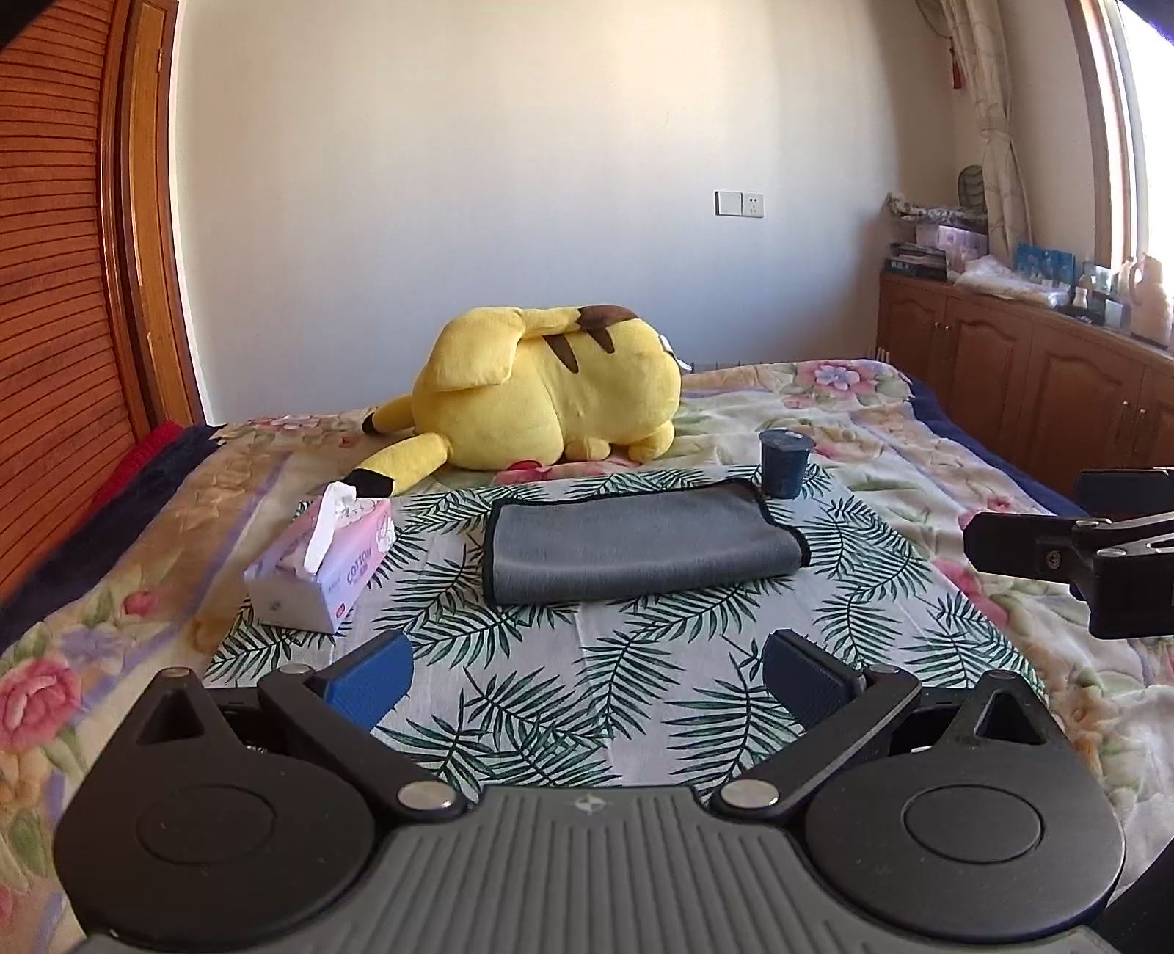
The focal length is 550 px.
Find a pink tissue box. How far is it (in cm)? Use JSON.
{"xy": [291, 597], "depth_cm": 40.3}
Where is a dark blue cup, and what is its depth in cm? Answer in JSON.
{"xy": [784, 448], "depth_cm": 59.0}
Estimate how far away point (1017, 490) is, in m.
0.644
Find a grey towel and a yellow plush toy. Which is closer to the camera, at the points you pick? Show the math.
Grey towel: at (662, 541), depth ~ 51.8 cm
Yellow plush toy: at (511, 385), depth ~ 70.7 cm
Depths: 51.8 < 70.7
Answer: grey towel
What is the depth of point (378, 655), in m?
0.118
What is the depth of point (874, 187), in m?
1.545
